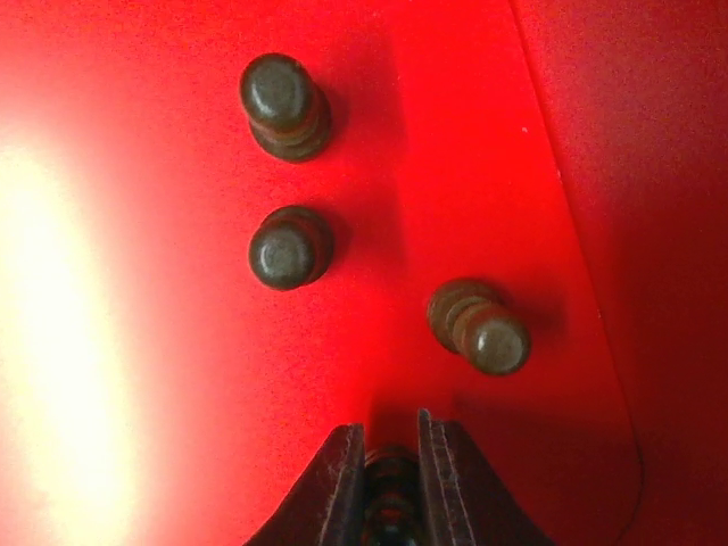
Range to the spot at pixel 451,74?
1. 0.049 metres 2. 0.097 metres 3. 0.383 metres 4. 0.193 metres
2. 0.097 metres
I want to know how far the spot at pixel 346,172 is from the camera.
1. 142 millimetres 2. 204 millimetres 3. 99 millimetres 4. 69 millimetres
3. 99 millimetres
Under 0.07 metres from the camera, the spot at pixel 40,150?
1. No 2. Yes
1. No
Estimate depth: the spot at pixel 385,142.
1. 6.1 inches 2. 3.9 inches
2. 3.9 inches
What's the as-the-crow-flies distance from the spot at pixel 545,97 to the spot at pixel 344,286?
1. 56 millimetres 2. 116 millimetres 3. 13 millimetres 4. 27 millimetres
1. 56 millimetres
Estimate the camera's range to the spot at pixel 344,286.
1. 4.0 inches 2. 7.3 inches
1. 4.0 inches
